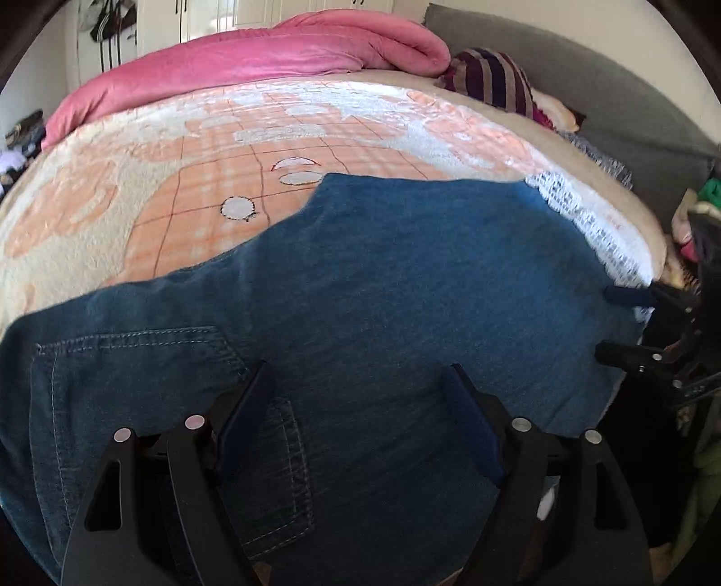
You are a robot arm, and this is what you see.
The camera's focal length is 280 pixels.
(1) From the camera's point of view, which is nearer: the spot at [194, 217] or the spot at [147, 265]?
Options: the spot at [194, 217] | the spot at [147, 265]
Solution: the spot at [147, 265]
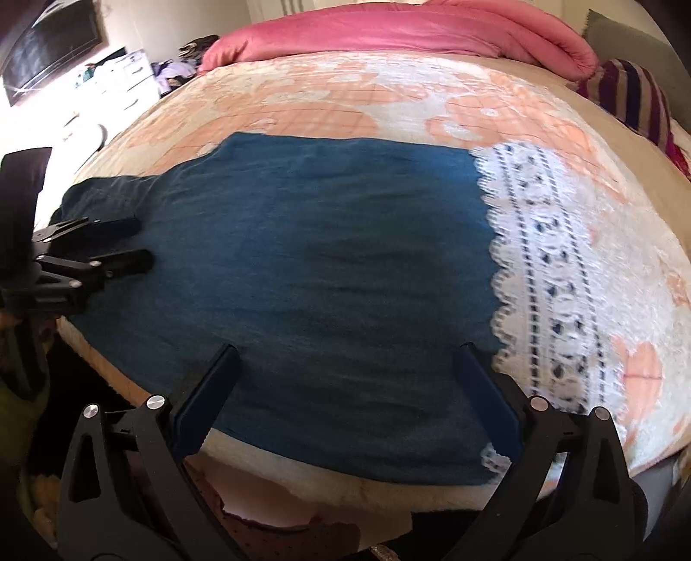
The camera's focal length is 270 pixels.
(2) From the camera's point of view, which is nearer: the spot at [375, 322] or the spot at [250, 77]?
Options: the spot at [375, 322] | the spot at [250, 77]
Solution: the spot at [375, 322]
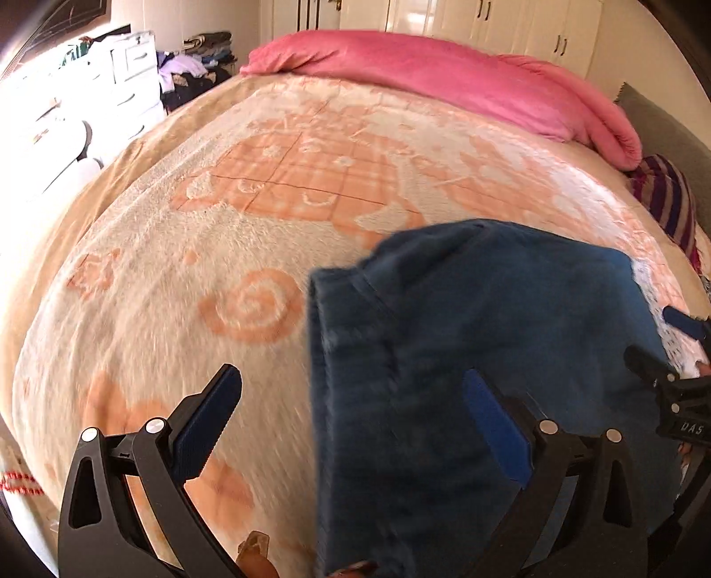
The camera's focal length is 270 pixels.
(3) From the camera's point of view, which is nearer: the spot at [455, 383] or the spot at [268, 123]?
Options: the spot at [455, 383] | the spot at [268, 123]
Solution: the spot at [455, 383]
